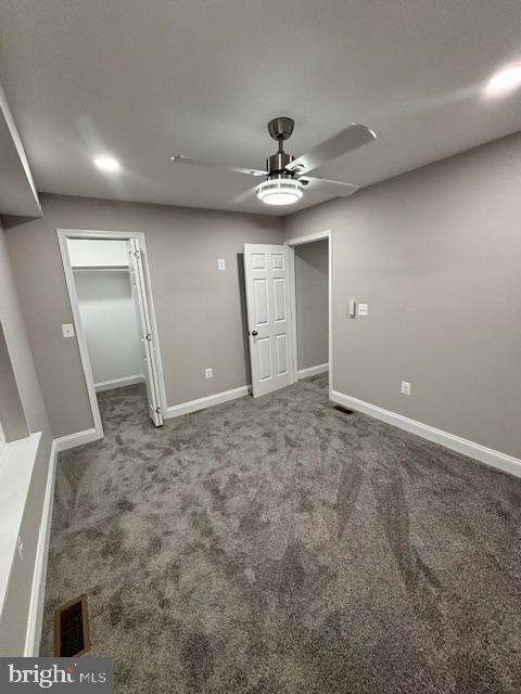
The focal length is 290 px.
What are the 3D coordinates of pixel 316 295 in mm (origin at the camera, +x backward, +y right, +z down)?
(-4492, 868, -800)

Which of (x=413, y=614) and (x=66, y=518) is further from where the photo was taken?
(x=66, y=518)

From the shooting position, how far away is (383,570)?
1542mm

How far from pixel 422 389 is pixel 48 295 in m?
3.67

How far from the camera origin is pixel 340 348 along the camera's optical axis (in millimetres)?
3559

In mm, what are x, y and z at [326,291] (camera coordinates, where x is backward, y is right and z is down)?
(-4590, 1042, -887)

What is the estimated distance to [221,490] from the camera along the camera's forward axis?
2.22m

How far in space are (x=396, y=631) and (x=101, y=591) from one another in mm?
1453

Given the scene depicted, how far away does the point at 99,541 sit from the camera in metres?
1.83

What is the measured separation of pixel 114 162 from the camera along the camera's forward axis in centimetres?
205

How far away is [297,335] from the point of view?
439 centimetres

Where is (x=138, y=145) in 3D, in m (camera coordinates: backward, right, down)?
(-1.85, -0.78, -1.29)

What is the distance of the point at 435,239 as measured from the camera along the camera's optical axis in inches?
97.3

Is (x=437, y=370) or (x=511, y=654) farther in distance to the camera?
(x=437, y=370)

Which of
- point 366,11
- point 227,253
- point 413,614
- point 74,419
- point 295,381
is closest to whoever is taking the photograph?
point 366,11

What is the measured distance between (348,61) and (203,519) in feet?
8.57

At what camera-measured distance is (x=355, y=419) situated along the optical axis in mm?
3225

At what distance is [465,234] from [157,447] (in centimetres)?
330

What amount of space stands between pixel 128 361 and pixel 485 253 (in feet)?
15.5

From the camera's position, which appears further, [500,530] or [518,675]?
[500,530]

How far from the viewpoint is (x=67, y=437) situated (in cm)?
296

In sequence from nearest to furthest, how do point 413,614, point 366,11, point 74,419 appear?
point 366,11 < point 413,614 < point 74,419

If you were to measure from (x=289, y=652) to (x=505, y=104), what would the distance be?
294 cm
